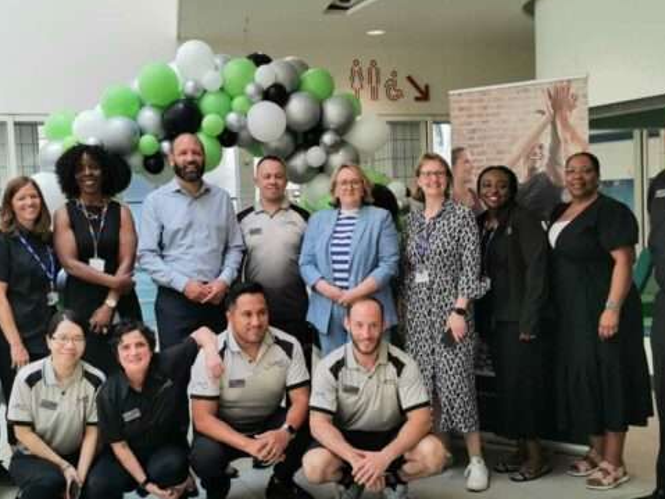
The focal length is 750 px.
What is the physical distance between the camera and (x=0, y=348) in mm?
3248

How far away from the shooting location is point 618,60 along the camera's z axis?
5.27m

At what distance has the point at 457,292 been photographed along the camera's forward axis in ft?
11.0

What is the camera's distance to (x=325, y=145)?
13.8ft

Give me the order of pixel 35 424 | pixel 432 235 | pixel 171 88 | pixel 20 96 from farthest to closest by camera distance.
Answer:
pixel 20 96 → pixel 171 88 → pixel 432 235 → pixel 35 424

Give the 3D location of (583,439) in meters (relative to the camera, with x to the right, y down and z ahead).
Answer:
(1.18, 0.90, 3.66)

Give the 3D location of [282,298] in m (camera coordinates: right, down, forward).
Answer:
(-0.23, 0.22, 3.39)

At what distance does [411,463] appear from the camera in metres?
2.81

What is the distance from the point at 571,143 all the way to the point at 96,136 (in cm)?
252

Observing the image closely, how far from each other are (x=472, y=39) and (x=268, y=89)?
388 cm

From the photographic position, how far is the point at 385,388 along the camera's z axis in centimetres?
289

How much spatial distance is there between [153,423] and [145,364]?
9.2 inches

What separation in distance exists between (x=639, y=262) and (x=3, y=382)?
367 centimetres

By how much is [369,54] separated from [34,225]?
494 centimetres

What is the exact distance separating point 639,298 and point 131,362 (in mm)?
2210

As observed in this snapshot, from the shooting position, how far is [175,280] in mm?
3207

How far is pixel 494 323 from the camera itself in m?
3.48

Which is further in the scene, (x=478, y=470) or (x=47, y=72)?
(x=47, y=72)

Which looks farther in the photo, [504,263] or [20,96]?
[20,96]

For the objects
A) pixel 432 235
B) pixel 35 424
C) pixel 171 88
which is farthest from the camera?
pixel 171 88

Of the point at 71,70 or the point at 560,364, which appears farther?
the point at 71,70

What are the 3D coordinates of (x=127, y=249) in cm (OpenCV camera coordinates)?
(-90, 0, 325)

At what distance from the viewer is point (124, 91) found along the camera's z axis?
3973 millimetres
